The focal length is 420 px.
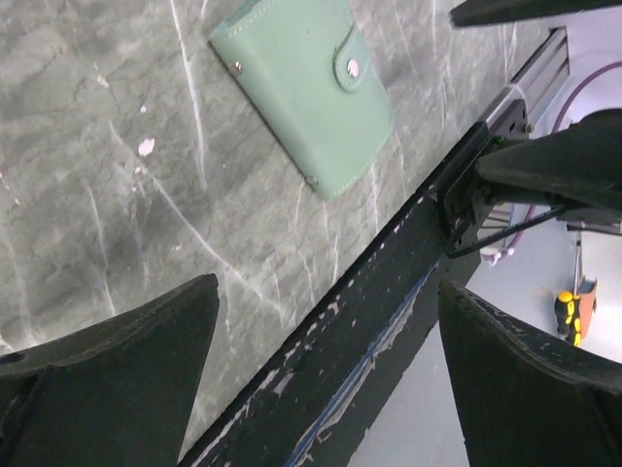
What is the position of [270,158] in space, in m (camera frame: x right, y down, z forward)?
(-0.021, -0.040, 0.228)

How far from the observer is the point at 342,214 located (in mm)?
274

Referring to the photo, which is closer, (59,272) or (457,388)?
(457,388)

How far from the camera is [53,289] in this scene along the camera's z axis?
0.166 m

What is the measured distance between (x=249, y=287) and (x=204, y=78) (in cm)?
10.7

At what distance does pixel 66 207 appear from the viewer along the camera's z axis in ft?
0.543

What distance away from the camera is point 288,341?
10.29 inches

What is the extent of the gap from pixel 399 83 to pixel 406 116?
2.5 cm

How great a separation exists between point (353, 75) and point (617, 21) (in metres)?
0.491

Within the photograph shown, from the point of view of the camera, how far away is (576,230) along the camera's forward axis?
66.8 centimetres

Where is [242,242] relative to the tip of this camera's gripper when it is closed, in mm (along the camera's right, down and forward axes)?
(-41, -14, 74)

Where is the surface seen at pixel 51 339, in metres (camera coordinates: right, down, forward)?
(-0.099, 0.041, 0.168)

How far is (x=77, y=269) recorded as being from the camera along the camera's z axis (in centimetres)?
17.1

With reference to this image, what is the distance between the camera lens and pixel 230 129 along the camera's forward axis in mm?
210

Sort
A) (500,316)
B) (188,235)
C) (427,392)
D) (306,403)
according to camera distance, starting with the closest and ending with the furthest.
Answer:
(500,316) < (188,235) < (306,403) < (427,392)

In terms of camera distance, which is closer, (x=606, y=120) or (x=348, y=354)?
(x=606, y=120)

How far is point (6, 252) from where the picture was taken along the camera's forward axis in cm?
15.4

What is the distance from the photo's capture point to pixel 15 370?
0.236ft

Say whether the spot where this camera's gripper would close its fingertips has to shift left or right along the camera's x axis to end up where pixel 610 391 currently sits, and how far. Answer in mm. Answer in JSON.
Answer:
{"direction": "right", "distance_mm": 33}

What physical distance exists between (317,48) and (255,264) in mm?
116

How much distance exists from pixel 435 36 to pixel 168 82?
231 millimetres

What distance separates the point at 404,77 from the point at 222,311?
20.9 cm

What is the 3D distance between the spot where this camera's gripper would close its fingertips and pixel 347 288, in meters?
0.140

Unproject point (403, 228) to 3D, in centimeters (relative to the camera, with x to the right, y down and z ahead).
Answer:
(7.3, -0.4, 32.5)

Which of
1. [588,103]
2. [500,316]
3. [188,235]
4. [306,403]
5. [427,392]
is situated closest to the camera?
[500,316]

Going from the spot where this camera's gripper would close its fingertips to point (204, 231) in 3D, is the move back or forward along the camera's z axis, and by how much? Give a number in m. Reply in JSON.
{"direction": "forward", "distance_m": 0.058}

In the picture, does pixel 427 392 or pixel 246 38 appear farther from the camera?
pixel 427 392
